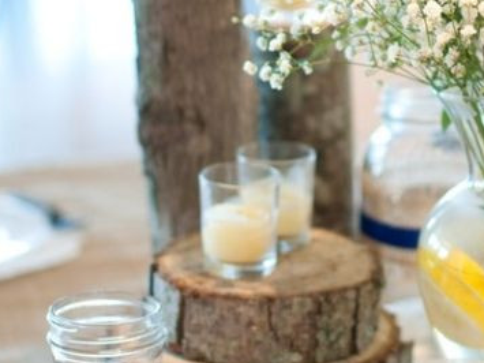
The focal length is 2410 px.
How far apart are pixel column 476, row 328 and the mason jar seen at column 406, row 178 in real space, point to point (centimetres)? No need to be exact. Reply in plain English. Answer: ~24cm
What is the distance between pixel column 235, row 257 and pixel column 172, row 60, measured point to point (centimetres)? No need to be exact. Reply in plain English. Answer: Straight line: 20cm.
Has pixel column 172, row 60 got more than 310cm of space between it and the camera? Answer: No
Which is further off, pixel column 476, row 328 or the mason jar seen at column 406, row 178? Reply in plain English. Answer: That would be the mason jar seen at column 406, row 178.
Tell me the distance from the camera to pixel column 207, row 86. Give it in centimetres. No need to be exact. Reply in plain English. Answer: Pixel column 207, row 86 sits about 152cm away.
How far back from the lens is pixel column 235, row 257 (centimetres)? No need to be exact. Reply in plain English. Answer: 134cm.
